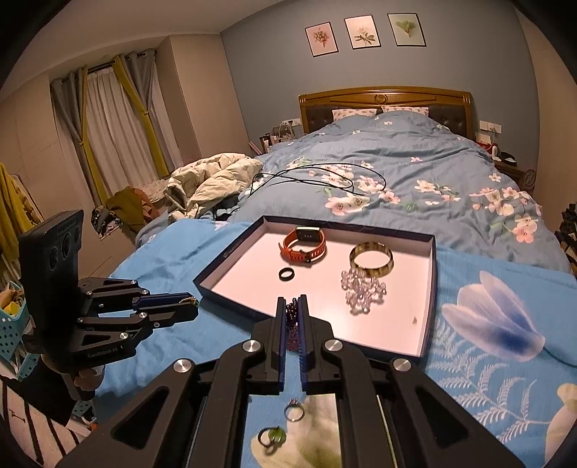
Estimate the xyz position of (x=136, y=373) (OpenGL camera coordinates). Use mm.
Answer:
(-203, -165, -207)

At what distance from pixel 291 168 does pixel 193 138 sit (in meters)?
2.012

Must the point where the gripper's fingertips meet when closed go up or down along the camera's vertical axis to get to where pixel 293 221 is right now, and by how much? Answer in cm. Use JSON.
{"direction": "up", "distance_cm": 8.6}

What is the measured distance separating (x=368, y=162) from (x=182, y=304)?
950 mm

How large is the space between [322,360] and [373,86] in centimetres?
238.3

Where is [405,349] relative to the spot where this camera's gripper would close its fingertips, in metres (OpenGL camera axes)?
(0.115, -0.064, -0.056)

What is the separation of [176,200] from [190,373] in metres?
0.879

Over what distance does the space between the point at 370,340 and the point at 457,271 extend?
0.528 ft

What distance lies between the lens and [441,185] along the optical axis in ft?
2.282

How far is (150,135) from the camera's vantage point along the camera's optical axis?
1968 mm

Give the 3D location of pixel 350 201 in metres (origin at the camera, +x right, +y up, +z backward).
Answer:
(0.179, 0.141, -0.625)

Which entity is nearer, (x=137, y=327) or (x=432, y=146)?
(x=137, y=327)

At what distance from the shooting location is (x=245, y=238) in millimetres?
380

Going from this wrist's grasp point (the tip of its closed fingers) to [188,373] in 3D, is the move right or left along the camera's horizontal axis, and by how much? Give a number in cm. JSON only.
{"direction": "left", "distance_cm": 3.5}

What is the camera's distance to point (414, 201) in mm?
624

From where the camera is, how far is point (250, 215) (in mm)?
632

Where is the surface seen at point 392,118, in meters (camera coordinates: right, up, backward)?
(0.832, 1.061, -1.424)

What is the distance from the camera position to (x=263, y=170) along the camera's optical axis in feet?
3.732

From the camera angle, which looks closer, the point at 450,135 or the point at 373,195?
the point at 373,195

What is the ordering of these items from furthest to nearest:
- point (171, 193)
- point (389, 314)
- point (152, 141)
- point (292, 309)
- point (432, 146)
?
point (152, 141)
point (432, 146)
point (171, 193)
point (389, 314)
point (292, 309)

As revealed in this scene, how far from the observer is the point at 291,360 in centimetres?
20.9

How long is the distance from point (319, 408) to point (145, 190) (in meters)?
2.607

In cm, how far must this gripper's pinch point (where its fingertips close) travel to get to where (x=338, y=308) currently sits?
13.5

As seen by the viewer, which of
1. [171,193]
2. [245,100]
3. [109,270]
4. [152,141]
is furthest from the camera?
[245,100]

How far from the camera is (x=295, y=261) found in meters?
0.330

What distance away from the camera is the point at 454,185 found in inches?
26.12

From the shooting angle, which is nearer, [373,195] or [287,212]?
[287,212]
